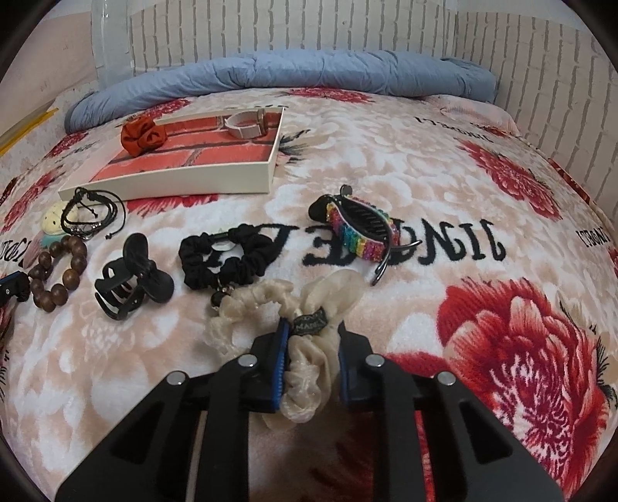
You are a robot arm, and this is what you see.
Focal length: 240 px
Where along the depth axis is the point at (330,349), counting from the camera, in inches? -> 3.5
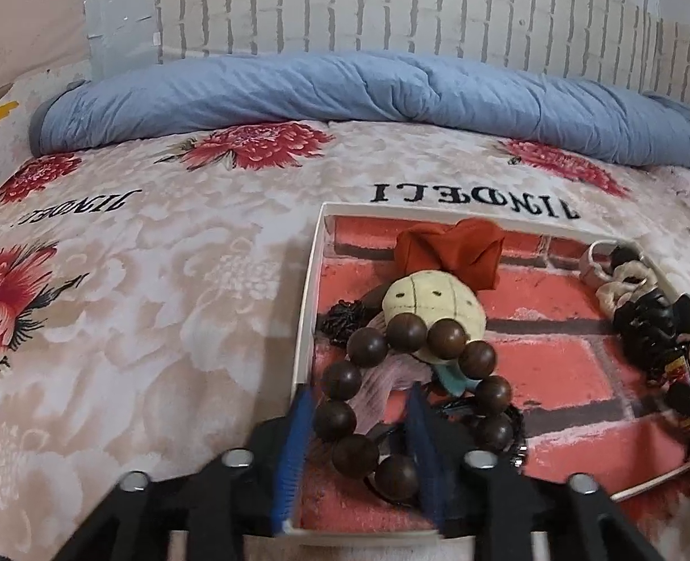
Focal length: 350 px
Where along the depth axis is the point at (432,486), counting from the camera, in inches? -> 2.9
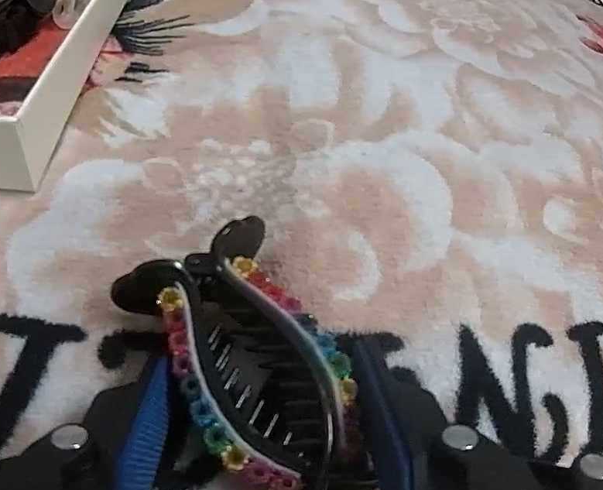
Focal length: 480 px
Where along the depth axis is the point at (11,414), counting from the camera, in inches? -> 4.1
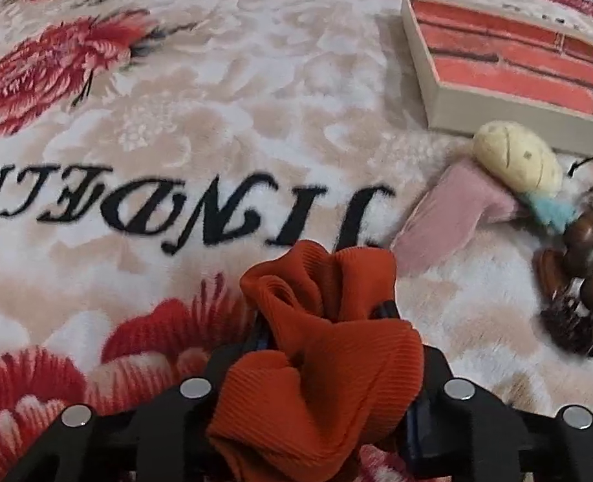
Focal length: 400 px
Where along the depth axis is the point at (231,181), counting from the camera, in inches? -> 8.5
